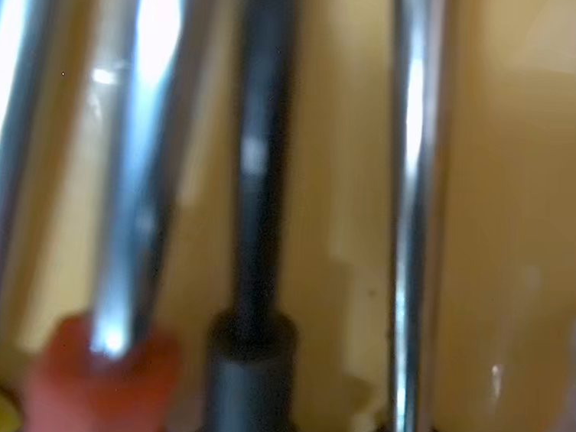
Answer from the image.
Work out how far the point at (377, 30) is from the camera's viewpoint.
About 65 millimetres.

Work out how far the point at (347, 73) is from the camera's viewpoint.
About 68 millimetres.

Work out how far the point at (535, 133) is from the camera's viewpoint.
About 63 millimetres.

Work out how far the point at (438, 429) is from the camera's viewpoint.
About 79 millimetres.

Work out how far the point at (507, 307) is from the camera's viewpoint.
About 71 millimetres.

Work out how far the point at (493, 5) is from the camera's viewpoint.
About 60 millimetres.

